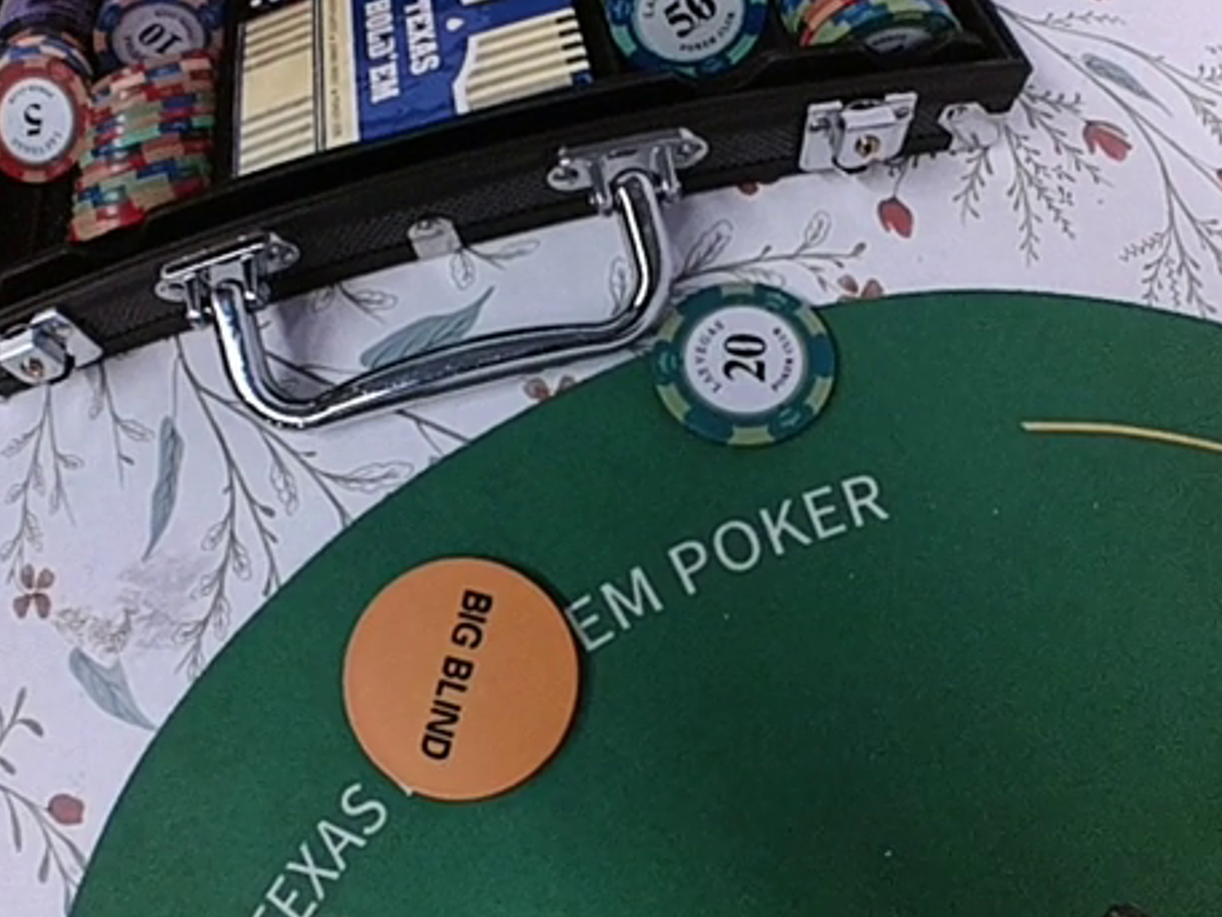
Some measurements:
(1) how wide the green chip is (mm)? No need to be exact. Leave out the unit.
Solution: 40
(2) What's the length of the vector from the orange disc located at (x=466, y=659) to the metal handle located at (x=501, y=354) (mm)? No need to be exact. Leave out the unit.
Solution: 66
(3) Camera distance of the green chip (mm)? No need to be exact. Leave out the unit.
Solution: 196
